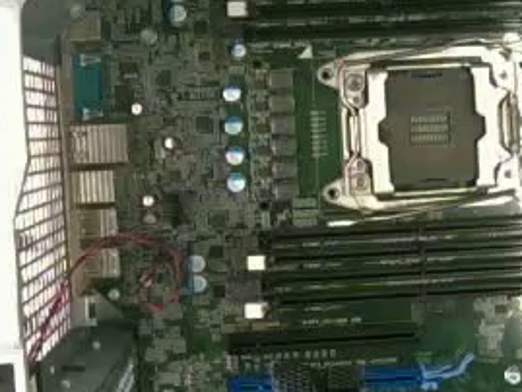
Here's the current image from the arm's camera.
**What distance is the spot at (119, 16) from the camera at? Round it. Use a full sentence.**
The range from the camera to the spot at (119, 16) is 35cm.

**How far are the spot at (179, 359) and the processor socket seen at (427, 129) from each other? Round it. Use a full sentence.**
A straight line from the spot at (179, 359) to the processor socket seen at (427, 129) would be 16cm long.

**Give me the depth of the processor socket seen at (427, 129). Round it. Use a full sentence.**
The processor socket seen at (427, 129) is at a depth of 35cm.

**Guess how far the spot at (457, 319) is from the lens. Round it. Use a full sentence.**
Relative to the camera, the spot at (457, 319) sits at a depth of 36cm.

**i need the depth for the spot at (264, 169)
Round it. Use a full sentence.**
The spot at (264, 169) lies at roughly 36cm from the camera.

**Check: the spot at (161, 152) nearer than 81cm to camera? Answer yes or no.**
Yes.

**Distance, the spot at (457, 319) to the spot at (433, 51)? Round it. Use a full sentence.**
The direct distance between the spot at (457, 319) and the spot at (433, 51) works out to 13cm.

